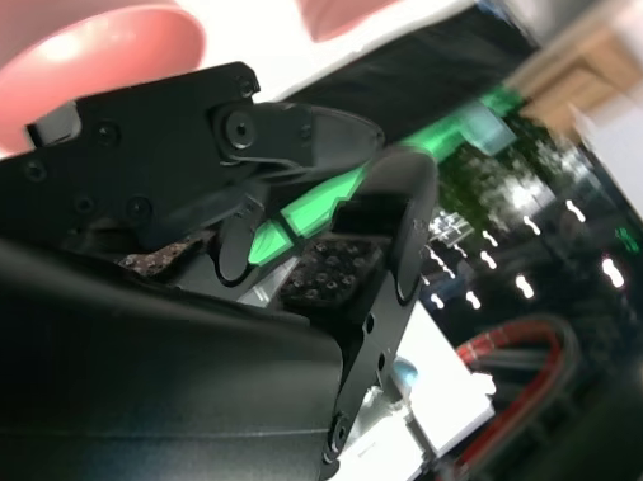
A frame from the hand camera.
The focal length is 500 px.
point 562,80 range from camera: 6 ft.
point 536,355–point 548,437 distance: 3 ft.
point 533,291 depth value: 13 ft.
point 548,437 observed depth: 9 ft.
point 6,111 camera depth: 1 ft.
